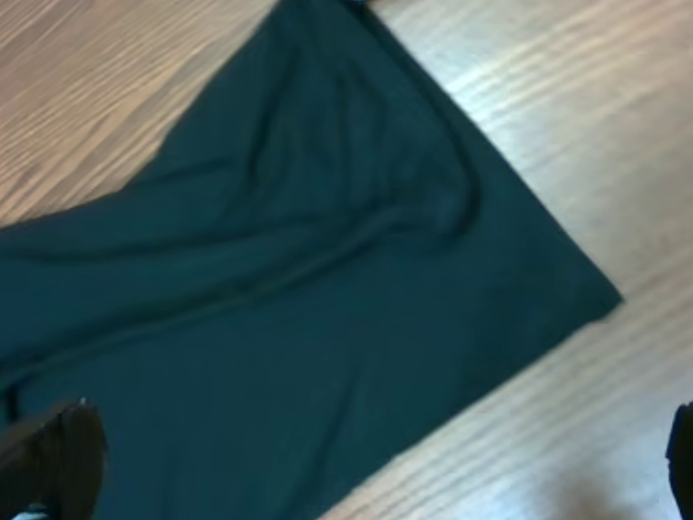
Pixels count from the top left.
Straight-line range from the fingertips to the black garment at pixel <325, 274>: 32 cm.
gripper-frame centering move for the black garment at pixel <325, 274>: 4 cm to the left, then 14 cm down.
